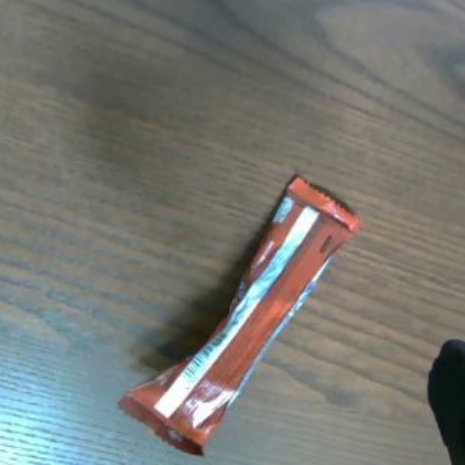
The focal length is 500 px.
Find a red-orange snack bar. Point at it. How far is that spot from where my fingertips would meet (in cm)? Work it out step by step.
Where the fingertips would meet: pixel (188, 366), depth ≈ 9.5 cm
Red-orange snack bar: pixel (181, 403), depth ≈ 25.7 cm
Forward = object depth - fingertip depth = 25.7 - 9.5 = 16.2 cm
Right of the fingertips ≈ -0.5 cm
Down from the fingertips ≈ 7.6 cm
Straight-line distance = √(forward² + right² + down²) = √(16.2² + (-0.5)² + 7.6²) = 17.9 cm
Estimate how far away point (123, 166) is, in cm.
30.3
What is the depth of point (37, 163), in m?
0.294
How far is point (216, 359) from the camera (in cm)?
26.8
